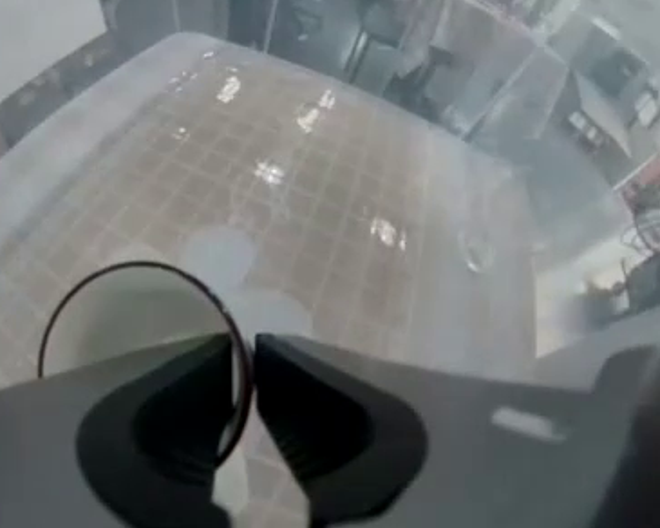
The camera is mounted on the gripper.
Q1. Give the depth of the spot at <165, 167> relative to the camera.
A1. About 9 in from the camera.

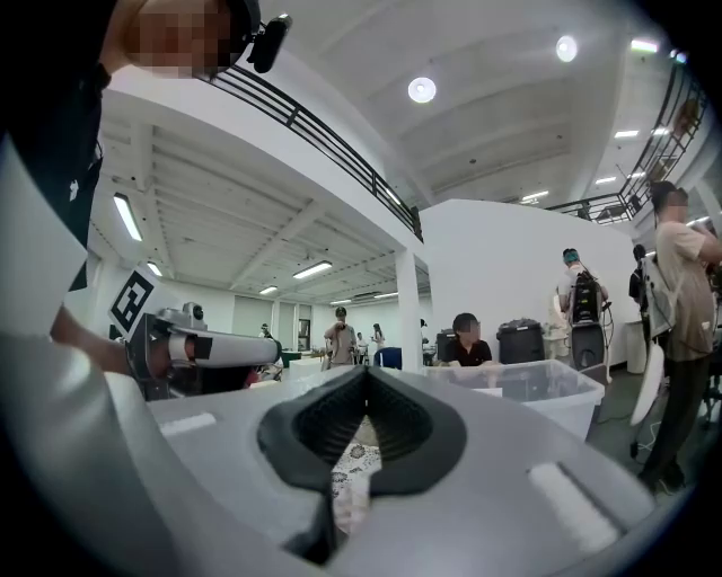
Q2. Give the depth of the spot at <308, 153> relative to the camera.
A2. About 54 in from the camera.

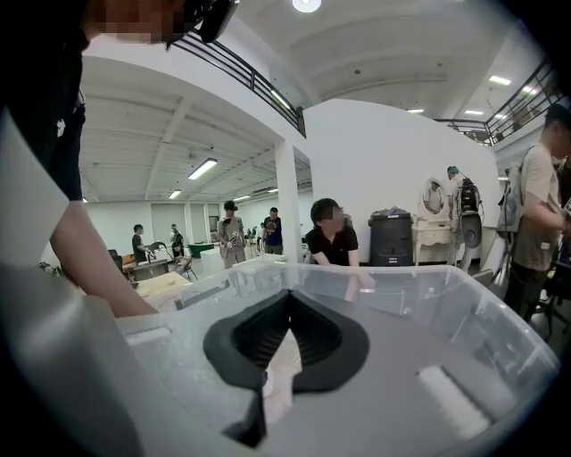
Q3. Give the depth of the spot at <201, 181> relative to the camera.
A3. About 151 in from the camera.

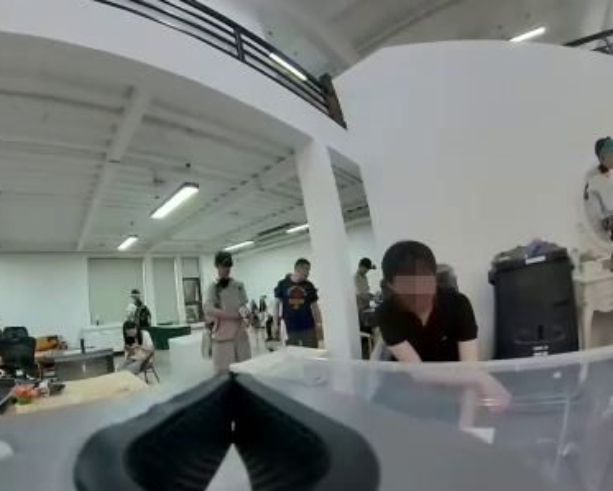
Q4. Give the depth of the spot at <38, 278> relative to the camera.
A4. About 124 in from the camera.

